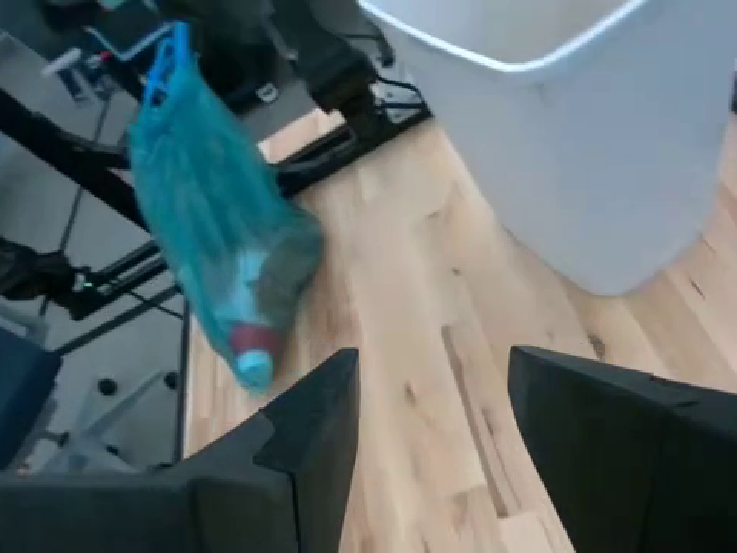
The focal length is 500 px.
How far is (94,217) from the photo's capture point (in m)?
2.91

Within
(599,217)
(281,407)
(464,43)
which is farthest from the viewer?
(464,43)

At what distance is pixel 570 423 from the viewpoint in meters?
0.07

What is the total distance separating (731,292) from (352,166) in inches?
20.08

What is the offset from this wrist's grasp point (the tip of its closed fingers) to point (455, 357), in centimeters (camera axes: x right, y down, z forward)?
(7.5, 6.3, 39.4)

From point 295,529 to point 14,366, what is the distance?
5.487 ft

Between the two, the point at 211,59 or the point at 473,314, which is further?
the point at 211,59

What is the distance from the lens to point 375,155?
734mm

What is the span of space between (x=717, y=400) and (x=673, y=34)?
0.27 meters

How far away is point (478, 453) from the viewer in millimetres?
440

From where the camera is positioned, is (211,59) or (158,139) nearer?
(158,139)

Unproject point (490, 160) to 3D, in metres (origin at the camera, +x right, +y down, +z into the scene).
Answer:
(0.100, -0.094, 0.400)

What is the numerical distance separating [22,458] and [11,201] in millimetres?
3021

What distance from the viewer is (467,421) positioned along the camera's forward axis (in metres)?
0.46

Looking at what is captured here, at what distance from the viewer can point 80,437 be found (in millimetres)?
1691

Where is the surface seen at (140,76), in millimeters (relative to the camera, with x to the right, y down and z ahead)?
(-1165, -1026, 2567)

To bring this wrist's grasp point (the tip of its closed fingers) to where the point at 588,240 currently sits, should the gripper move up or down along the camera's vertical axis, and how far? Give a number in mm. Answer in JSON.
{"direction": "up", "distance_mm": 48}

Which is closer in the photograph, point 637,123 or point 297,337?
point 637,123

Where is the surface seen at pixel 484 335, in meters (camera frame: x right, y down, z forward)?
(0.118, 0.060, 0.498)

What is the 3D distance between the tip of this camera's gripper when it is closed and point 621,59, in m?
0.23

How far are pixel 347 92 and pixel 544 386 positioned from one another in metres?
0.62

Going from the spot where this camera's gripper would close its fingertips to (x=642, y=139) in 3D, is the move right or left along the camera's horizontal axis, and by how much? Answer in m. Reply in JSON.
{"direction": "right", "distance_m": 0.158}

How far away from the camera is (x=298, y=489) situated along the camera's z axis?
0.217 feet

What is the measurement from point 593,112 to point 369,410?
36.3cm

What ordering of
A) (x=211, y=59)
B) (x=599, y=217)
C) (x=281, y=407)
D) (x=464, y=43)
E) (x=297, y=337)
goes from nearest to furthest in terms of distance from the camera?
(x=281, y=407) < (x=599, y=217) < (x=464, y=43) < (x=297, y=337) < (x=211, y=59)

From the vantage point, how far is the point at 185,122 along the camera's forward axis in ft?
1.88

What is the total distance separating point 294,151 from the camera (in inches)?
33.00
